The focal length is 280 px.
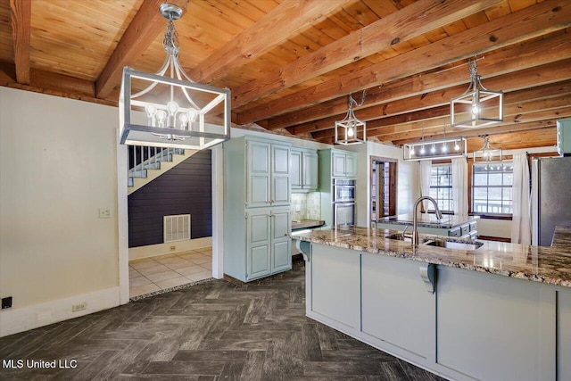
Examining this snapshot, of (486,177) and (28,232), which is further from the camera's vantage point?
(486,177)

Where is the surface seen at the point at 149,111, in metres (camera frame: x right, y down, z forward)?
(-0.79, -0.45, 1.65)

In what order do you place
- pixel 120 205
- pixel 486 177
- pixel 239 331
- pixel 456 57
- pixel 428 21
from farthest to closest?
pixel 486 177 → pixel 120 205 → pixel 239 331 → pixel 456 57 → pixel 428 21

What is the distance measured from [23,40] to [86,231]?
202 centimetres

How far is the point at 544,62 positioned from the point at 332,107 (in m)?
2.38

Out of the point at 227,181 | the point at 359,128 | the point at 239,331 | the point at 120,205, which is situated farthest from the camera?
the point at 359,128

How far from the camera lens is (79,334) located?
9.34 feet

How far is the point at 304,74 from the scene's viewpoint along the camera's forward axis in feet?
9.11

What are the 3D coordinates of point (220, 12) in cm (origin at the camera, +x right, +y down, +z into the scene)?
(-47, -129, 207)

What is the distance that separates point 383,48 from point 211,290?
361cm

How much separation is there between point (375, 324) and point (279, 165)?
2.77m

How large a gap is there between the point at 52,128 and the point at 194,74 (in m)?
1.65

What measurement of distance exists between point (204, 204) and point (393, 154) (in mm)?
4782

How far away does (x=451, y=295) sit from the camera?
2.11 metres

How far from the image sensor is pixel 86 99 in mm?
3301

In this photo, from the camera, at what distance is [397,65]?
276cm

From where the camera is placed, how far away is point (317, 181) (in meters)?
5.61

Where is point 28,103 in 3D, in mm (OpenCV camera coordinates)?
(-2653, -904, 2945)

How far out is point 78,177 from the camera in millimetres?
3242

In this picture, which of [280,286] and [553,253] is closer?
[553,253]

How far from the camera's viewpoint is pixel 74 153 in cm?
321

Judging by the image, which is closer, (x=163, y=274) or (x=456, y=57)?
(x=456, y=57)

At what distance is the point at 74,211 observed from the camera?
3223 mm
